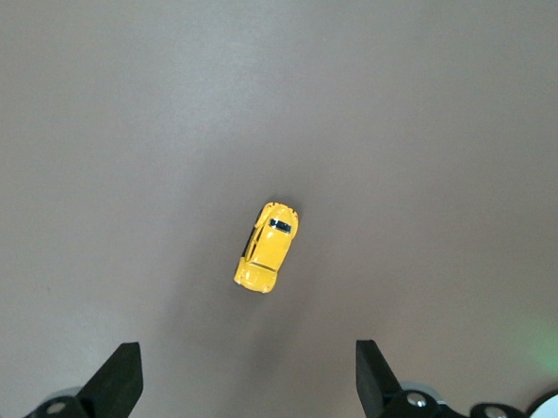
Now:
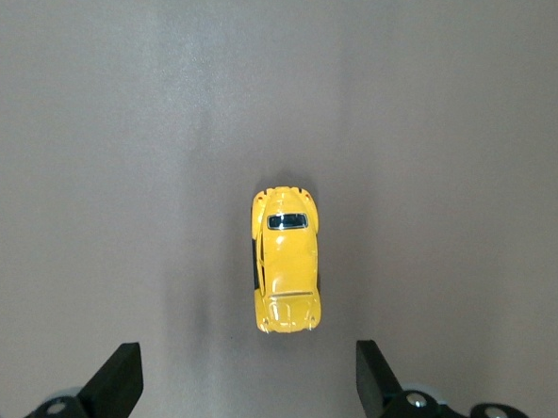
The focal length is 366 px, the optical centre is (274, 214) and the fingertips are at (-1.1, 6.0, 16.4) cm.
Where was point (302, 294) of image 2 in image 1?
[269, 269]
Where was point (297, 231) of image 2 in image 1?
[282, 233]
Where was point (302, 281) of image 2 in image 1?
[273, 261]
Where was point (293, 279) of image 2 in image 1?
[269, 258]
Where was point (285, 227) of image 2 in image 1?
[276, 228]
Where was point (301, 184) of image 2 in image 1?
[295, 207]
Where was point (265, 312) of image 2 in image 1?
[242, 271]
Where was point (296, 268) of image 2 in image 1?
[273, 253]
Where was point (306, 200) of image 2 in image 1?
[295, 218]
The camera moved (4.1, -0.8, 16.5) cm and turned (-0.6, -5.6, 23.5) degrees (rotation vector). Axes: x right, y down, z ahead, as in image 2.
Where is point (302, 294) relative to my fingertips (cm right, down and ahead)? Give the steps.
In image 1: (269, 269)
Lens distortion: small
Without the rotation = (269, 269) rotated by (0.6, 5.6, -23.5) degrees = (326, 256)
Disparity in y = 256 - 294 = -38 px
Pixels from centre = 256 - 214 = 42 px
Depth = (focal length × move down - pixels from centre × move ahead) / disparity = (366 × (-0.8) - 42 × 16.5) / (-38) = (-292.8 - 693) / (-38) = -985.8 / (-38) = 25.9 cm
Right of the camera = (x - centre x) × depth / focal length = (302 - 274) × 25.9 / 366 = 2.0 cm
Down from the camera = (y - centre y) × depth / focal length = (294 - 214) × 25.9 / 366 = 5.7 cm
From the fingertips = (right, down, depth) - fingertips = (2.0, 5.7, 25.9) - (-1.1, 6.0, 16.4) = (3.1, -0.3, 9.5) cm
Between the fingers? no
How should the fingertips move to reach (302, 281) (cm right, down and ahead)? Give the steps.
In image 1: (273, 261)
Lens distortion: small
Without the rotation = (273, 261) rotated by (0.6, 5.6, -23.5) degrees = (326, 247)
Disparity in y = 247 - 281 = -34 px
Pixels from centre = 247 - 214 = 33 px
Depth = (focal length × move down - pixels from centre × move ahead) / disparity = (366 × (-0.8) - 33 × 16.5) / (-34) = (-292.8 - 544.5) / (-34) = -837.3 / (-34) = 24.6 cm
Right of the camera = (x - centre x) × depth / focal length = (302 - 274) × 24.6 / 366 = 1.9 cm
Down from the camera = (y - centre y) × depth / focal length = (281 - 214) × 24.6 / 366 = 4.5 cm
From the fingertips = (right, down, depth) - fingertips = (1.9, 4.5, 24.6) - (-1.1, 6.0, 16.4) = (3.0, -1.5, 8.2) cm
Between the fingers? no
